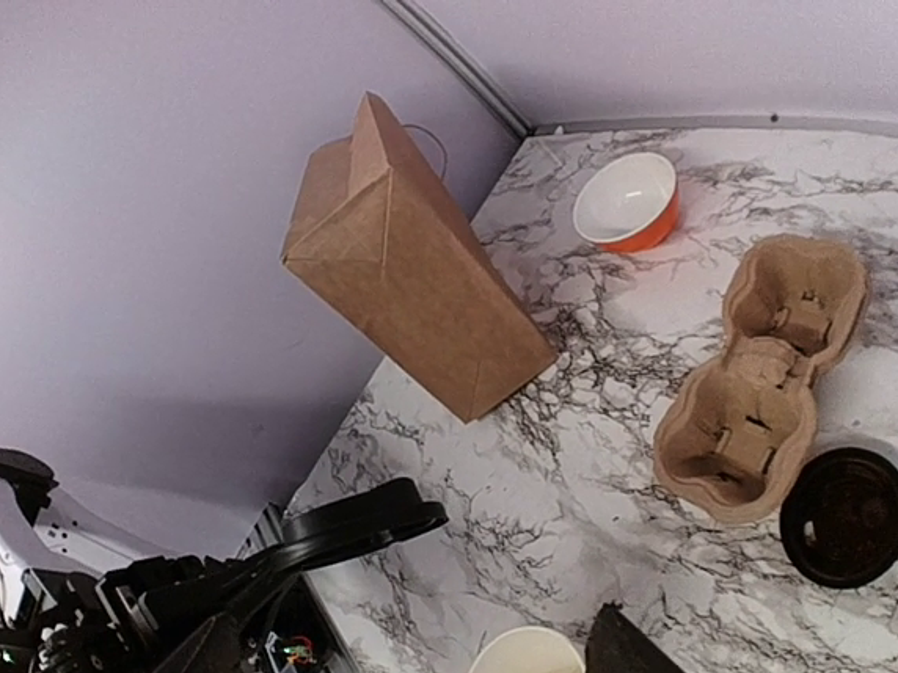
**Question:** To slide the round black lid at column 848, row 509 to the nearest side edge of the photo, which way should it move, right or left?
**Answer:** right

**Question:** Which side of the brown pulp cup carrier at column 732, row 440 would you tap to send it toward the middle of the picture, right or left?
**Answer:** right

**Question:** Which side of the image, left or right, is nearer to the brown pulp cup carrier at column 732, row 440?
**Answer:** right

